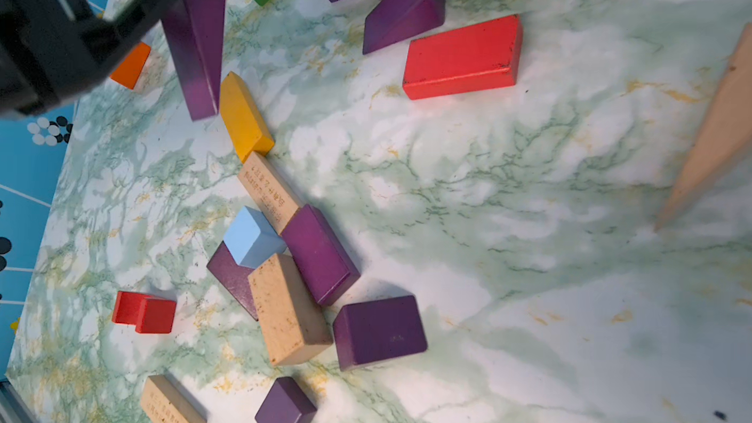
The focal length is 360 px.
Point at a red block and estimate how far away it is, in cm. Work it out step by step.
Position in the image: (462, 61)
Opposite edges: (406, 65), (520, 49)
Size in the image = sqrt((520 - 406)**2 + (65 - 49)**2) = 115 px
Actual size ~ 6.0 cm
Distance = focal length * actual size / size in the image = 360 * 6.0 / 115 = 18.8 cm
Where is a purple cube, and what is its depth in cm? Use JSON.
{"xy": [284, 416], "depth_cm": 21.6}
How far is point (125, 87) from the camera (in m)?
0.49
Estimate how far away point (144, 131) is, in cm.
42.5
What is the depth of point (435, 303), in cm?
19.2
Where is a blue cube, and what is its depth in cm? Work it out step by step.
Position in the image: (252, 241)
Opposite edges: (231, 254), (270, 224)
Size in the image = sqrt((270 - 231)**2 + (254 - 224)**2) = 49 px
Actual size ~ 3.3 cm
Distance = focal length * actual size / size in the image = 360 * 3.3 / 49 = 24.2 cm
